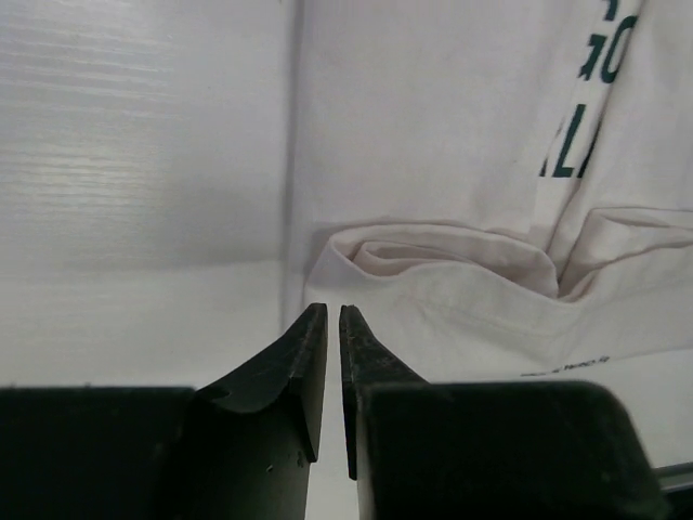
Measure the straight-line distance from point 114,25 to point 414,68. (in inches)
It comes to 3.5 inches.

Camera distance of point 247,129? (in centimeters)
Point 247,129 sits about 14.0 centimeters away.

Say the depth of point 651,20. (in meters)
I'd estimate 0.151 meters.

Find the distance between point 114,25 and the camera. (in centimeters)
Looks like 11.7 centimeters.

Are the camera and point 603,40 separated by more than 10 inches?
no

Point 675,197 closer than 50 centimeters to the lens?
yes

